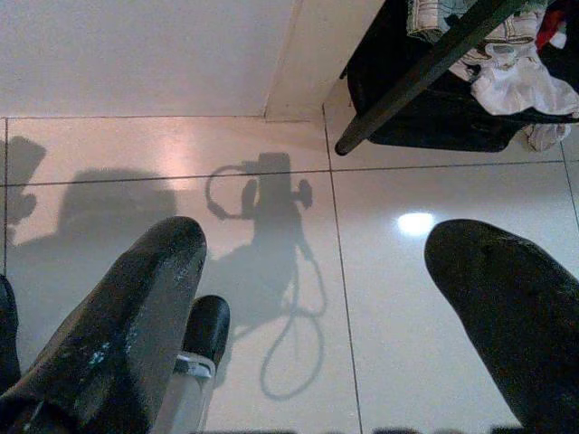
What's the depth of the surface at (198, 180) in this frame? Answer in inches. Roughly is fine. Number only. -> 26
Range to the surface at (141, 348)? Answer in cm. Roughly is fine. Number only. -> 6
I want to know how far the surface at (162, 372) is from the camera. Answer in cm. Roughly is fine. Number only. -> 7
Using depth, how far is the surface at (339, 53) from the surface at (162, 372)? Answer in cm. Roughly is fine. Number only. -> 51
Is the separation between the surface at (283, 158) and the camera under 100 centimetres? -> yes
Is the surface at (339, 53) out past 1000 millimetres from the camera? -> no
